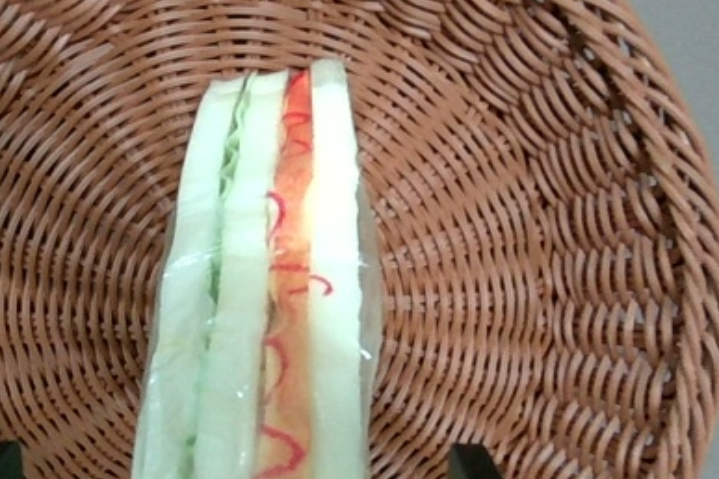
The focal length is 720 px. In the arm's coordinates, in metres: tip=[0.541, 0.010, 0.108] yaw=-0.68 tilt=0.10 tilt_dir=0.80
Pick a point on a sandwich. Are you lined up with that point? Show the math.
Sandwich: at (262, 307)
Where the gripper would land: (241, 453)
Error right in the picture ≈ 0.005 m
Error up in the picture ≈ 0.031 m
Picture right, in the arm's axes = (cos(yaw), sin(yaw)) = (cos(-0.68), sin(-0.68)) = (0.778, -0.629)
Picture up, in the arm's axes = (-sin(yaw), cos(yaw)) = (0.629, 0.778)
Move = error right * picture right + error up * picture up = 0.005 * (0.778, -0.629) + 0.031 * (0.629, 0.778) = (0.023, 0.021) m
Goal = tip + move = (0.541, 0.010) + (0.023, 0.021) = (0.564, 0.031) m
Length of the move = sqrt(0.023^2 + 0.021^2) = 0.031 m
Lined up (within 0.02 m)? 0.031 >= 0.02, so no
